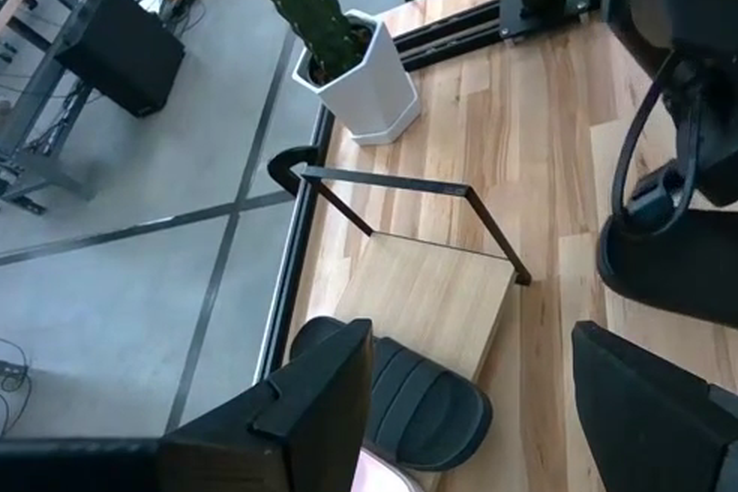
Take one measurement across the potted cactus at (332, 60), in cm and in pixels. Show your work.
True span ≈ 14.1 cm
Endpoints: (295, 78), (389, 34)
Apparent span = √((389 - 295)² + (78 - 34)²) = 104 px
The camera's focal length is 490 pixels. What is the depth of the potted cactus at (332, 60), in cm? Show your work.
Depth = focal length × true span / apparent span = 490 × 14.1 / 104 = 66.4 cm
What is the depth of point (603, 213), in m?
0.536
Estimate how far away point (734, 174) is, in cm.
26.4
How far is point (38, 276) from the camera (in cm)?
296.6
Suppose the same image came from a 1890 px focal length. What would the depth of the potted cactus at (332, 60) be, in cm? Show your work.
Depth = focal length × true span / apparent span = 1890 × 14.1 / 104 = 256.2 cm
